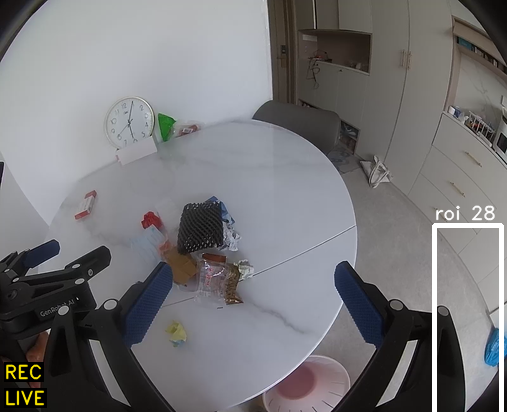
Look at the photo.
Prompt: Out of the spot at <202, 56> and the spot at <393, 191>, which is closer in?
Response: spot at <202, 56>

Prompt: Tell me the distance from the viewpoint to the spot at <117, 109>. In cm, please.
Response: 64.4

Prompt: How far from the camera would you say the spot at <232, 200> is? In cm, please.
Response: 55.1

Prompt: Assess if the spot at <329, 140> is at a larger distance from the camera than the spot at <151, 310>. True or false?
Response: true

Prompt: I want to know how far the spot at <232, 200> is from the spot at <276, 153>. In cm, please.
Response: 27.6

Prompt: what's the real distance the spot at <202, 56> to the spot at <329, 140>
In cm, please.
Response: 69.5

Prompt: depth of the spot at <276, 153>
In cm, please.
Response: 70.1

